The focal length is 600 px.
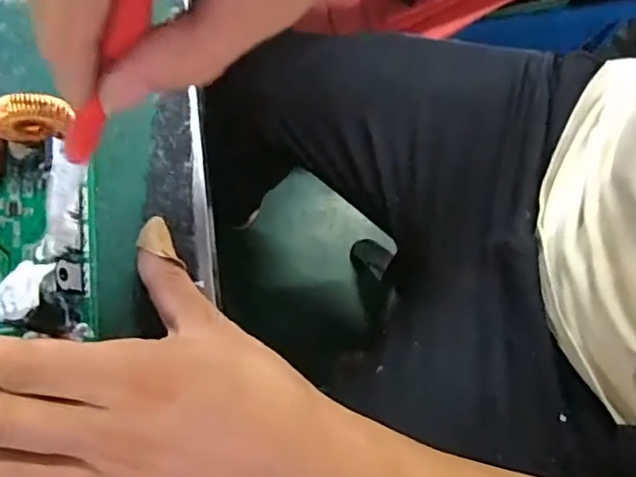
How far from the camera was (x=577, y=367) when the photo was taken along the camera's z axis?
0.378m

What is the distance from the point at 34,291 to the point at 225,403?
88mm

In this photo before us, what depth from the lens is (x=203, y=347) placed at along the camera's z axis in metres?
0.245

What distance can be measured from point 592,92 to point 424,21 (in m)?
0.432

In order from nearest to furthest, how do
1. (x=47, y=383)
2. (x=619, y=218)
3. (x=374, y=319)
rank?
(x=47, y=383) → (x=619, y=218) → (x=374, y=319)

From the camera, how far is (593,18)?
955 millimetres

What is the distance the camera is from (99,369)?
0.713 feet

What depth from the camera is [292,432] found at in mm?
243

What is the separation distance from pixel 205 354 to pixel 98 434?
0.163ft

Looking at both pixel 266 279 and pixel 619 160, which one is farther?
pixel 266 279

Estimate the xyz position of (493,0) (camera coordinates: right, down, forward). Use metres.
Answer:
(0.236, -0.323, 0.822)

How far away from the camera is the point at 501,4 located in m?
0.824

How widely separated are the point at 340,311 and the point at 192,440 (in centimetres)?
78.1

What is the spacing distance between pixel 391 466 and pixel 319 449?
0.033 meters

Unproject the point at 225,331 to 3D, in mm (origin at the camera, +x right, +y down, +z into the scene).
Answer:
(-41, 41, 259)

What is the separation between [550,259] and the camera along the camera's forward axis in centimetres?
39.6

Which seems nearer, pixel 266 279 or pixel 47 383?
pixel 47 383

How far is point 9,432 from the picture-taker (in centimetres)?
21.0

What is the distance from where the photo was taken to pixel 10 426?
21.0cm

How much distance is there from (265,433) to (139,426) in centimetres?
4.9

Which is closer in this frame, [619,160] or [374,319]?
[619,160]

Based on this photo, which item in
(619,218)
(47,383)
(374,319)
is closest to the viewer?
(47,383)

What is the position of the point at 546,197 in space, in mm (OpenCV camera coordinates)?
(154, -27, 413)
